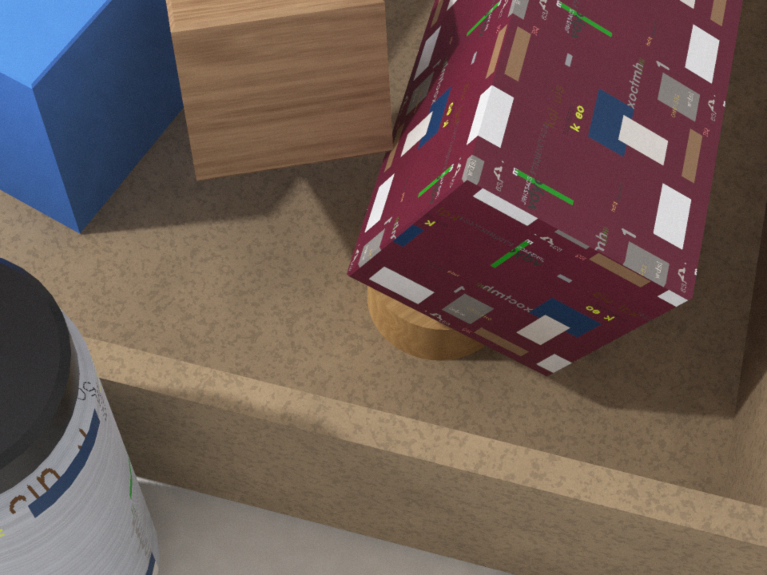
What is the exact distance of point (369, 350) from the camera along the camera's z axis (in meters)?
0.46

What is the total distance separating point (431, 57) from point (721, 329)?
13.7 centimetres

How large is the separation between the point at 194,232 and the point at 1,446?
203 millimetres

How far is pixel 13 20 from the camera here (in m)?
0.42

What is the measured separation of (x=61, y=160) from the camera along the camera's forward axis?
0.45 meters

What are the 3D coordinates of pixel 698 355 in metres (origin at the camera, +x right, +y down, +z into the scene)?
(0.107, 0.023, 0.466)

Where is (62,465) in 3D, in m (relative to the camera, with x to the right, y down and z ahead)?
(-0.072, 0.040, 0.307)

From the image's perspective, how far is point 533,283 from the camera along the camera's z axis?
15.40 inches

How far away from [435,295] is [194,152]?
85 mm

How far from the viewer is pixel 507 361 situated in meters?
0.46

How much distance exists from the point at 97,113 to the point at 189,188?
52mm

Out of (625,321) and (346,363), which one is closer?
(625,321)

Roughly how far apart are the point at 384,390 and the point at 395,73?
0.13 m

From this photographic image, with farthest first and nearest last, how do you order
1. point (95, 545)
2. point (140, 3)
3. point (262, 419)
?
point (140, 3)
point (262, 419)
point (95, 545)

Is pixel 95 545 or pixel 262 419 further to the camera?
pixel 262 419

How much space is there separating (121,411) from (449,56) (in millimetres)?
146

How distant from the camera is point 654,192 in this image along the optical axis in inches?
15.20

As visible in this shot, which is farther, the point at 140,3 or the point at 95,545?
the point at 140,3

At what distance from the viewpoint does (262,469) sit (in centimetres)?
40.7

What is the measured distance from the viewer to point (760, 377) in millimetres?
426

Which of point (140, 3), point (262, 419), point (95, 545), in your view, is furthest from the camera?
point (140, 3)

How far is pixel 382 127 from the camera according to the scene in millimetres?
426

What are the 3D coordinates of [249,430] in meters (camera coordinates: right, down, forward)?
(-0.037, 0.040, 0.383)
